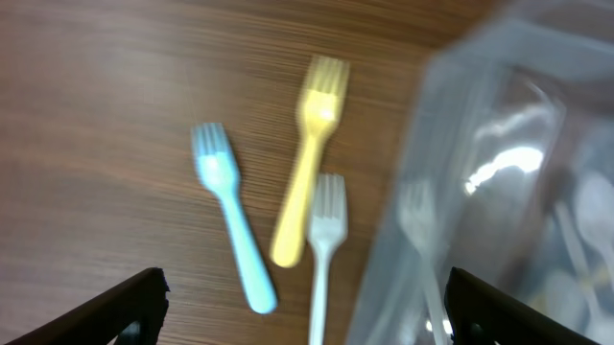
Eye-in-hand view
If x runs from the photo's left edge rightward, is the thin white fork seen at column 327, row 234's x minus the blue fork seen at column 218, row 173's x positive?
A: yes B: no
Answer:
A
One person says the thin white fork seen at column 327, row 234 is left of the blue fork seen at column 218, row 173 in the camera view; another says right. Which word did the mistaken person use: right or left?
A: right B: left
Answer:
B
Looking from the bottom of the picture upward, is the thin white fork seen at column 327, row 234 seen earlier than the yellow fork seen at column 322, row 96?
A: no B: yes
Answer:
B
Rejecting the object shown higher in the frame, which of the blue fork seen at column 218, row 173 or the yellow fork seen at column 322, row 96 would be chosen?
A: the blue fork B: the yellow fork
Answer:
A
